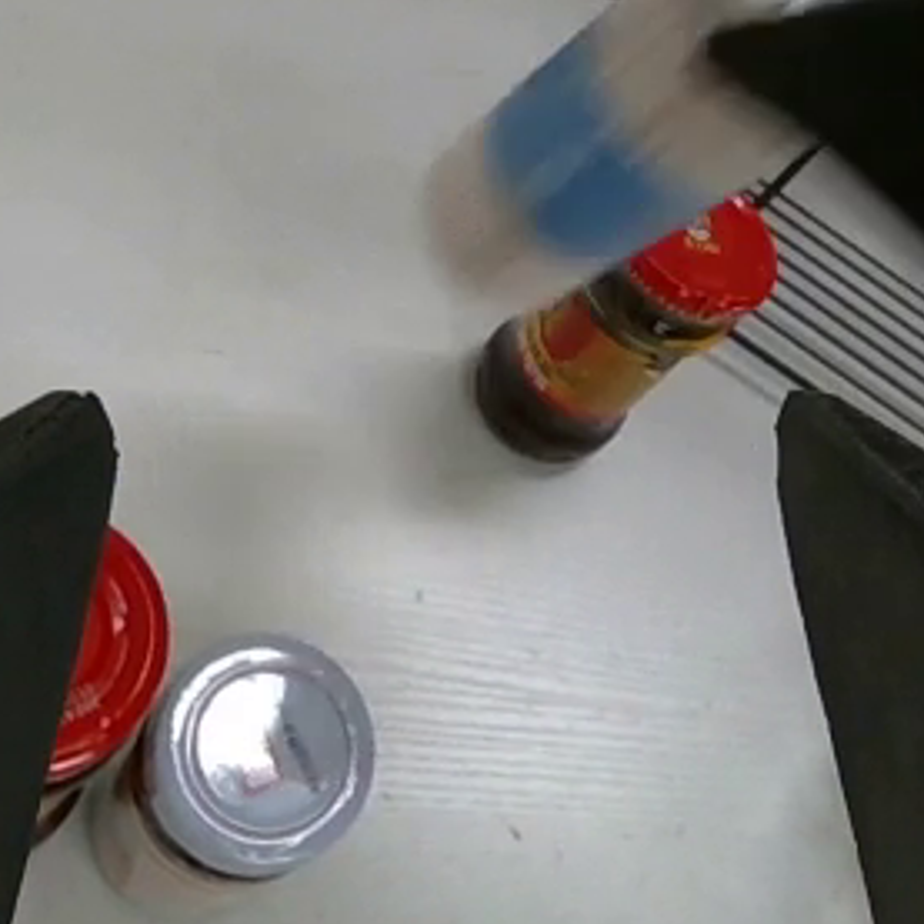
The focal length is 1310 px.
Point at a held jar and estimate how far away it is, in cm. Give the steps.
Position in the image: (618, 118)
Endpoints: (598, 14), (743, 188)
Apparent size = √((743 - 598)² + (188 - 14)²) = 226 px
Actual size ≈ 5.6 cm
Depth = focal length · actual size / apparent size = 1310 · 5.6 / 226 = 32.5 cm
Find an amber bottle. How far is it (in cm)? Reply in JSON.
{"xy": [612, 338], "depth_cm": 46.7}
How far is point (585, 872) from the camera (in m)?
0.452
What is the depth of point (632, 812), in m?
0.472
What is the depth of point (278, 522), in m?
0.474
